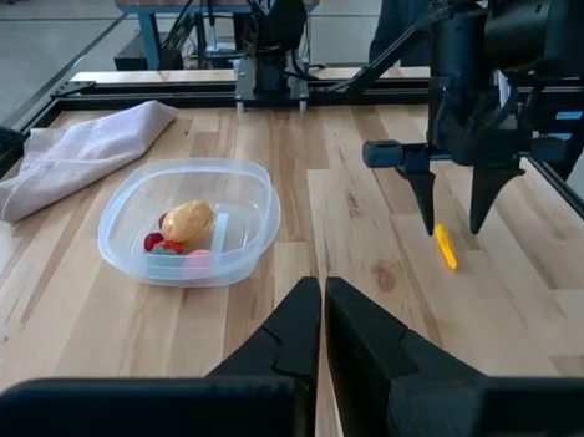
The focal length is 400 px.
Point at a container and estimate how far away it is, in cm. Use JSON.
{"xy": [229, 182], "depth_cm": 51.8}
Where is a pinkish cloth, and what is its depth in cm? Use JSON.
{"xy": [74, 155], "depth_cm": 54.7}
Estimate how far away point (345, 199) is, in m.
0.50
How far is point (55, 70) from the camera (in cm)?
328.9
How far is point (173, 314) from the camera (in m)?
0.37
